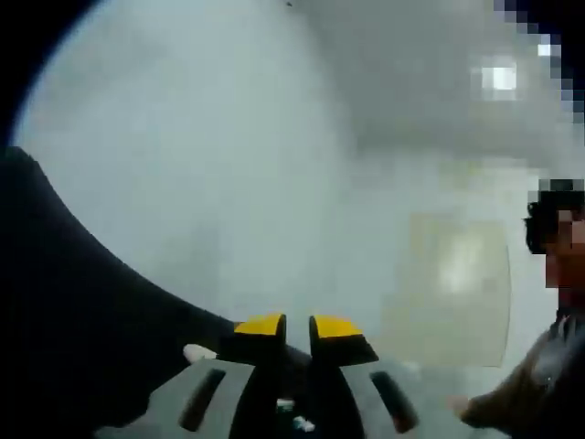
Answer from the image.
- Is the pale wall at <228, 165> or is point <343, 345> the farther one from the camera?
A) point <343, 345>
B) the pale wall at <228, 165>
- B) the pale wall at <228, 165>
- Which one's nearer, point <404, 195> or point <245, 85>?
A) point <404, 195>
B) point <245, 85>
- B) point <245, 85>
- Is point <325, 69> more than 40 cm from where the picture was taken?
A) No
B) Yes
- B) Yes
